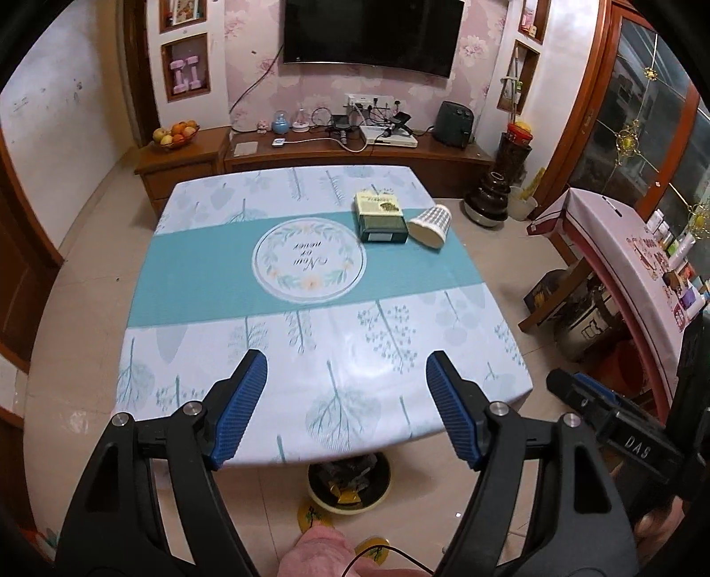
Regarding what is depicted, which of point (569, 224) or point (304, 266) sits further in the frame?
point (569, 224)

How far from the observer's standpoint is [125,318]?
3.382 ft

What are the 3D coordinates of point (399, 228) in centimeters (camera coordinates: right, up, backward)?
(9.5, 11.0, -52.8)

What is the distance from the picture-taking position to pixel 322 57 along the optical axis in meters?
1.255

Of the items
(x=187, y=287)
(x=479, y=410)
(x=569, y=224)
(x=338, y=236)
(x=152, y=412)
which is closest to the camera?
(x=479, y=410)

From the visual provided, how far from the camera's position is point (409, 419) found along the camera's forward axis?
34.0 centimetres

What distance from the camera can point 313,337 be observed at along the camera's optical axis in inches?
15.86

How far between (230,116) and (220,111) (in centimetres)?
12.5

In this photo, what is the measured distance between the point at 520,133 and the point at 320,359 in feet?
7.170

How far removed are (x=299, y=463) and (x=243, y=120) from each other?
6.154ft

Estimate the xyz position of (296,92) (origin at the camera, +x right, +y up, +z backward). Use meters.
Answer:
(-0.353, 1.238, -1.439)

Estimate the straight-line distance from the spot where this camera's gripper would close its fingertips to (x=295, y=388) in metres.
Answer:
0.258

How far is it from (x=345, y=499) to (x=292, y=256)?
70.1 cm

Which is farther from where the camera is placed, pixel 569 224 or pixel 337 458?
pixel 569 224

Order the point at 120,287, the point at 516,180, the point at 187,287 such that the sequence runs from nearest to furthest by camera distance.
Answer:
the point at 187,287, the point at 120,287, the point at 516,180

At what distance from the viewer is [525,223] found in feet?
6.421

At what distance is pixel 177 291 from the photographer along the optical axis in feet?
1.379

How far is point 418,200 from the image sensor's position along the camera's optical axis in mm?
654

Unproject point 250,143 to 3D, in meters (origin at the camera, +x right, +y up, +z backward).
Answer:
(-0.602, 0.846, -1.418)

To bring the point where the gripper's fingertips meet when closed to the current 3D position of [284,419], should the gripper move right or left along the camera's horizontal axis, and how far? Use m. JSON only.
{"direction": "left", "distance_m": 0.087}

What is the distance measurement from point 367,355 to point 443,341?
12.7 cm

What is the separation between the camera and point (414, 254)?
0.533 m

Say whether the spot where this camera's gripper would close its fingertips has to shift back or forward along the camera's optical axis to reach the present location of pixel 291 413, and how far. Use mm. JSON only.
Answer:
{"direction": "forward", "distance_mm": 200}

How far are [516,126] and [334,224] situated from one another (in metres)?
2.031

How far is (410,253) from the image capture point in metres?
0.534

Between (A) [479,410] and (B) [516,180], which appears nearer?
(A) [479,410]

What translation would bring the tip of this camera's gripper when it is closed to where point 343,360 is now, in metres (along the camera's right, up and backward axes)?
(-0.010, -0.073, -0.256)
